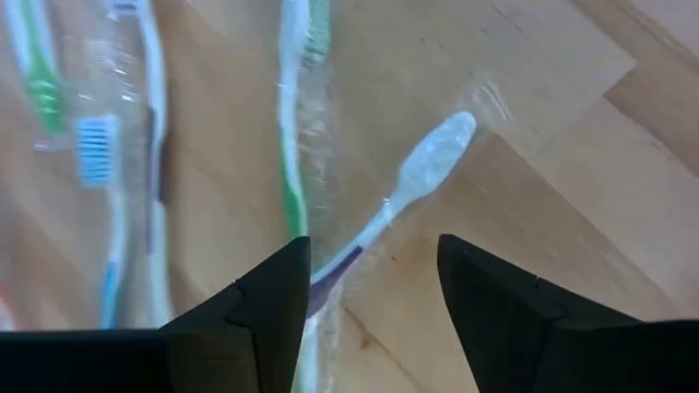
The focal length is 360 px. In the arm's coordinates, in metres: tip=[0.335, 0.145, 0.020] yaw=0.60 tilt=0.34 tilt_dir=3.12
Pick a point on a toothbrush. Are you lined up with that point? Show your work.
Toothbrush: pixel (27, 18)
Spot straight below the gripper: (397, 228)
Error right in the picture ≈ -0.164 m
Error up in the picture ≈ 0.087 m
Picture right, in the arm's axes = (cos(yaw), sin(yaw)) = (cos(0.60), sin(0.60)) = (0.825, 0.565)
Picture up, in the arm's axes = (-sin(yaw), cos(yaw)) = (-0.565, 0.825)
Move = error right * picture right + error up * picture up = -0.164 * (0.825, 0.565) + 0.087 * (-0.565, 0.825) = (-0.184, -0.021) m
Target = tip + move = (0.335, 0.145) + (-0.184, -0.021) = (0.151, 0.124) m
Distance to move = sqrt((-0.184)^2 + (-0.021)^2) = 0.185 m
Lined up (within 0.02 m)? 0.185 >= 0.02, so no
